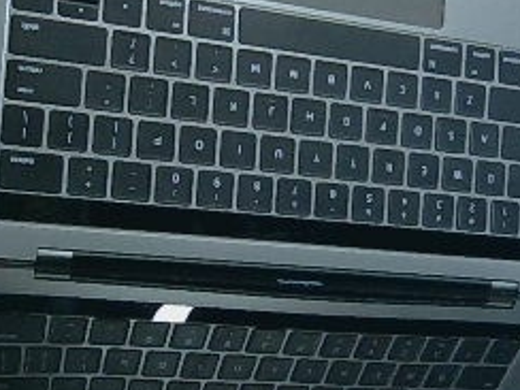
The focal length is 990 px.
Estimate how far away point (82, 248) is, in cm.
41.3
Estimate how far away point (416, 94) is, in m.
0.47
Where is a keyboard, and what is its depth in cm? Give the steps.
Position in the image: (152, 105)
Edge pixels: (270, 237), (289, 14)
Span in the image = sqrt((289 - 270)**2 + (237 - 14)**2) = 224 px
Physical span ~ 10.2 cm
Distance = focal length * physical span / span in the image = 990 * 10.2 / 224 = 45.1 cm
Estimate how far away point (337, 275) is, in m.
0.46
